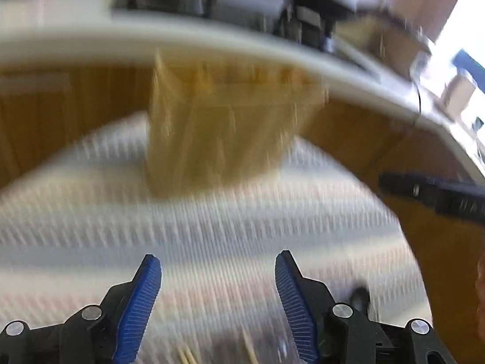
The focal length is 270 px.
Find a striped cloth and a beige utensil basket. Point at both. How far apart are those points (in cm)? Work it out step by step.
Striped cloth: at (73, 231), depth ~ 24.7 cm
Beige utensil basket: at (225, 121), depth ~ 22.8 cm
Offset across the image ~ 18.4 cm
Depth offset = 24.7 - 22.8 = 1.9 cm
Straight-line distance = sqrt(offset across the image**2 + depth offset**2) = sqrt(18.4**2 + 1.9**2) = 18.5 cm
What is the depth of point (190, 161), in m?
0.256
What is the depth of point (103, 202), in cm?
27.8
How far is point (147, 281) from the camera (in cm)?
10.2
